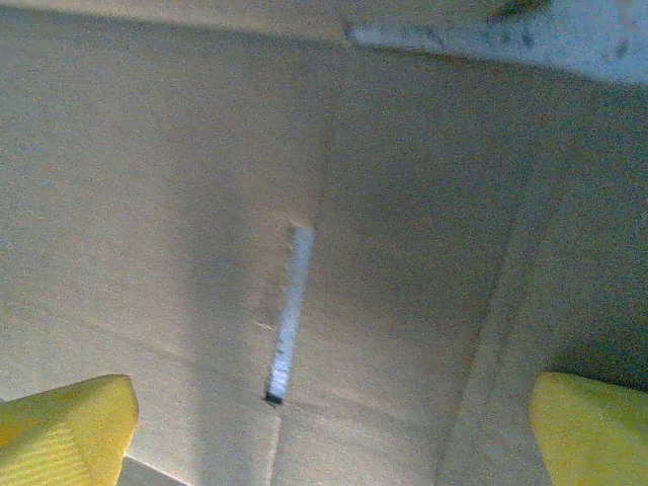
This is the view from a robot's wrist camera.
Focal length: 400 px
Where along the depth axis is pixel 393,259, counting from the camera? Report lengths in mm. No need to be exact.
About 106 mm.

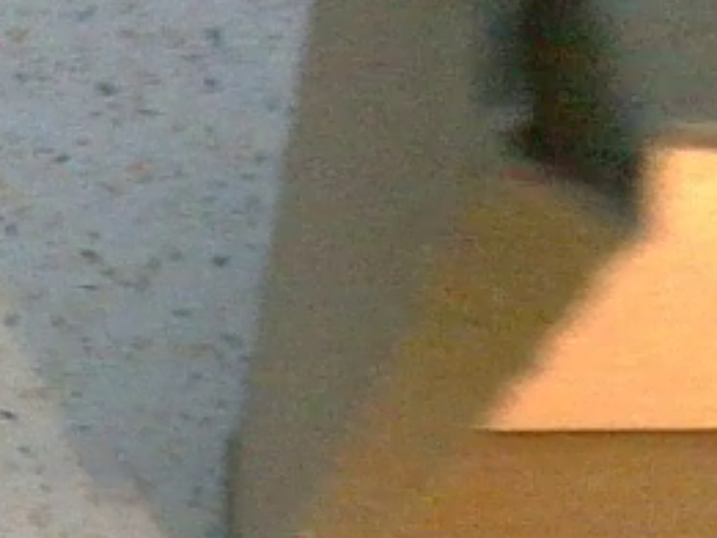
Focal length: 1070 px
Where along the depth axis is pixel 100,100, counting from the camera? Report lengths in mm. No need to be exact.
About 226 mm.

